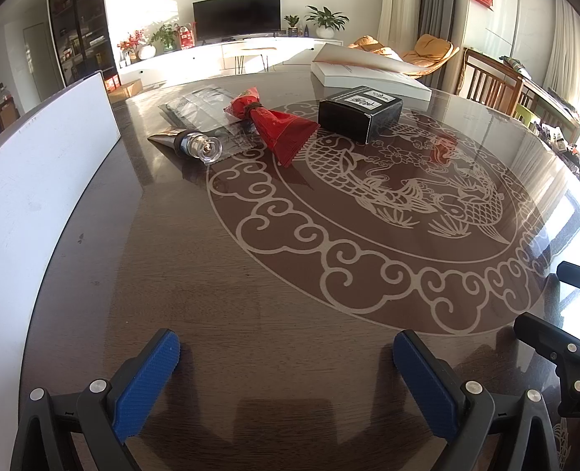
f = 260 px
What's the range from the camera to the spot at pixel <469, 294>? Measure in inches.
Around 5.1 inches
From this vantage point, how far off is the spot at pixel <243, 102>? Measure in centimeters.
Around 22.5 centimeters
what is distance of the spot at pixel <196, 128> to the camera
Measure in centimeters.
Around 23.9 centimeters
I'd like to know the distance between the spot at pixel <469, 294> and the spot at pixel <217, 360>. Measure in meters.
Around 0.151 meters
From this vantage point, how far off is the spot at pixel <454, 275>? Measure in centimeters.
Around 13.7 centimeters
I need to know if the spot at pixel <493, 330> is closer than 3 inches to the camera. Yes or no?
No
